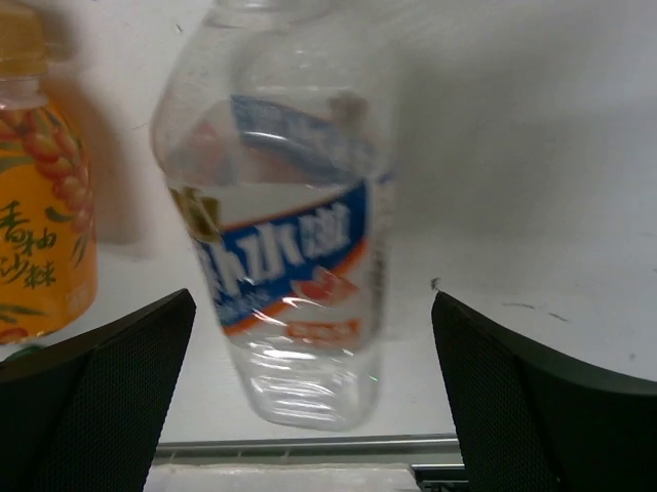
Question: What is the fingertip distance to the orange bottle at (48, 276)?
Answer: Around 0.097 meters, I'd say.

